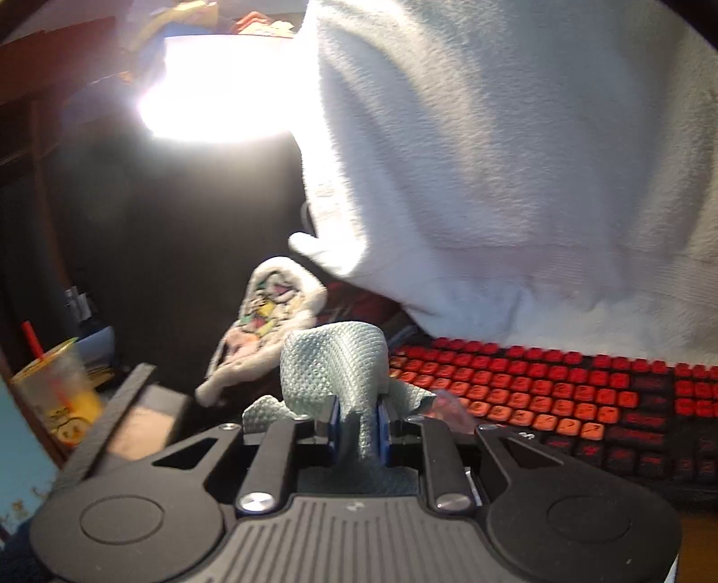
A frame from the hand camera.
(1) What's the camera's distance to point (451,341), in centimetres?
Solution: Approximately 33.3 centimetres.
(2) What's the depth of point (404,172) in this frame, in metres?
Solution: The depth is 0.291 metres.
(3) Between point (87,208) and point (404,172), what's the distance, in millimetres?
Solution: ~344 millimetres
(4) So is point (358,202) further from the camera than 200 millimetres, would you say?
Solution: Yep.
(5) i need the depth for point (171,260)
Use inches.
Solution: 13.6 inches or so.
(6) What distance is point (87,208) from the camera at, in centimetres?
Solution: 26.2 centimetres, roughly.
